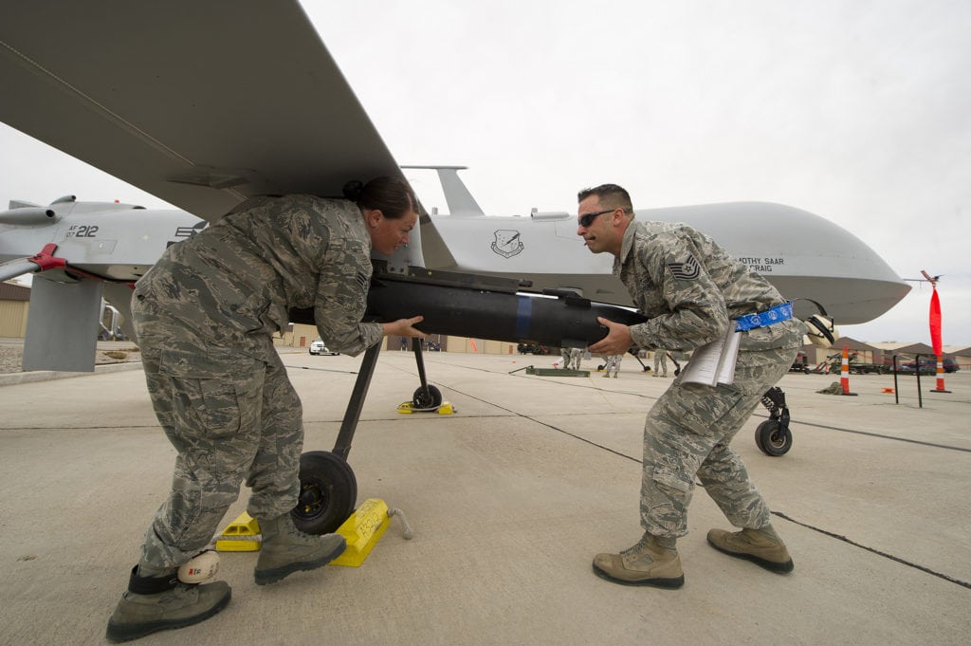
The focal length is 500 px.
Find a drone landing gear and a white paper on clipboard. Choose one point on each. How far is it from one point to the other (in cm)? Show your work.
Drone landing gear: at (335, 468), depth: about 183.5 cm
White paper on clipboard: at (714, 360), depth: about 165.8 cm
Gap across the image: about 136.7 cm
Depth gap = 183.5 - 165.8 = 17.7 cm
Straight-line distance = sqrt(gap across the image^2 + depth gap^2) = sqrt(136.7^2 + 17.7^2) = 137.8 cm
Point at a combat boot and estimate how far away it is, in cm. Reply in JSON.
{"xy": [163, 605], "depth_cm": 132.6}
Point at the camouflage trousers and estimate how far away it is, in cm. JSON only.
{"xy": [216, 433], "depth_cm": 138.3}
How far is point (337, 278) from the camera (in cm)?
151.4
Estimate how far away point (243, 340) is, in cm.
142.1
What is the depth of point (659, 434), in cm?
168.8
